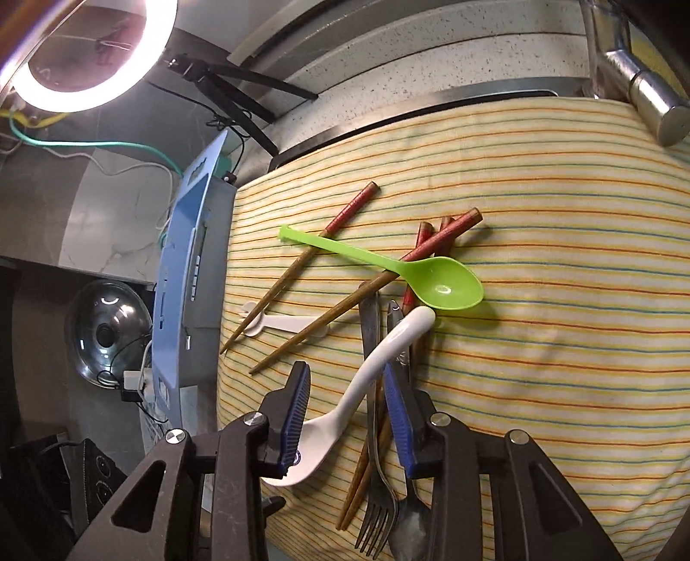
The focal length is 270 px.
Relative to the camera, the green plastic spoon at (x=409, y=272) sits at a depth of 0.13 meters.
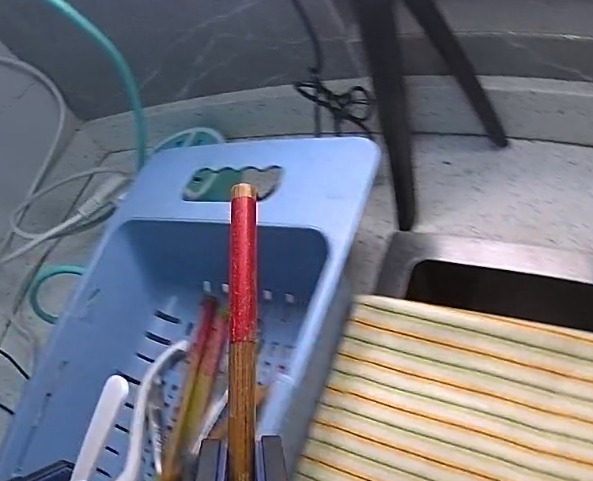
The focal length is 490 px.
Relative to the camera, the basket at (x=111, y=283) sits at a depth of 0.32 meters.
